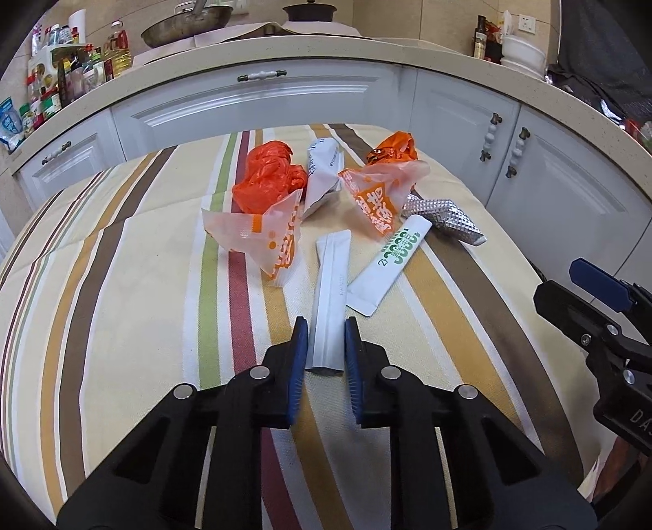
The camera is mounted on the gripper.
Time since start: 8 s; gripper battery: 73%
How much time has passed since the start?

8 seconds have passed since the start.

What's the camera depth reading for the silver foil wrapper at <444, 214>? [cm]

16.7 cm

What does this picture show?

A black robot gripper reaches over a cloth-covered table towards a small pile of wrappers and sachets, with kitchen cabinets and a counter behind.

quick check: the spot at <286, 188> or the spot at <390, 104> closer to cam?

The spot at <286, 188>

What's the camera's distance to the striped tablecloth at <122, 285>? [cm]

14.1 cm

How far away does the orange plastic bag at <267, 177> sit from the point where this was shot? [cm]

16.9 cm

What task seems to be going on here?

The gripper seems to be about to pick up a white sachet from the table.

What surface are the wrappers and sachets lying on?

A striped tablecloth

